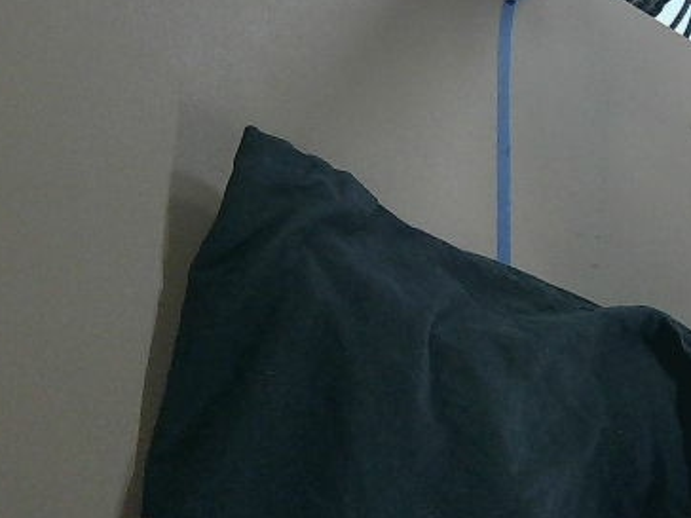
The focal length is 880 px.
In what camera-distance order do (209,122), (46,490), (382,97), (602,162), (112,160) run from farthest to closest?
(602,162)
(382,97)
(209,122)
(112,160)
(46,490)

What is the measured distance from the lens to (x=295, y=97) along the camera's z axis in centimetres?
42.9

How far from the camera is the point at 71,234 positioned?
35.3cm

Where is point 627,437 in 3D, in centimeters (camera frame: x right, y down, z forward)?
(15.5, 9.9, 47.8)

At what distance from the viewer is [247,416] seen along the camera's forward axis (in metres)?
0.351

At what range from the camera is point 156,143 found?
1.257ft

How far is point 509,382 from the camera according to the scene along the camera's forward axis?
427 millimetres

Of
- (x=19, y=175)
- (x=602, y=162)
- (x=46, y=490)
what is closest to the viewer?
(x=46, y=490)

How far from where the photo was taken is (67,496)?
12.86 inches

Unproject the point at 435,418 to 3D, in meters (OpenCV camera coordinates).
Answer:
(0.041, 0.072, 0.398)

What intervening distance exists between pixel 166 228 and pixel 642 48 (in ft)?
1.301

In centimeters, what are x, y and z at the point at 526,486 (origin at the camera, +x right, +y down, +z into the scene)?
(8.6, 10.8, 41.4)

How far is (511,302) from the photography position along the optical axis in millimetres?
462

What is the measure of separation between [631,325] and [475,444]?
14.6 cm

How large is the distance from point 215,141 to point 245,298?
8.1 cm

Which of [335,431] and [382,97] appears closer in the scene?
[335,431]

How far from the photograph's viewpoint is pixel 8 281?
33.6 centimetres

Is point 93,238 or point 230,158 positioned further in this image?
point 230,158

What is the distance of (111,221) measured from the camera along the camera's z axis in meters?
0.363

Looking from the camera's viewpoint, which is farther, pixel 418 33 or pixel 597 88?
pixel 597 88

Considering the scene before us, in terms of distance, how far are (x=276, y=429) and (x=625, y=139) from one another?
1.106 ft

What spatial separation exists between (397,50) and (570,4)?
168mm

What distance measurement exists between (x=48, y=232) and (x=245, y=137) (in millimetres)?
86
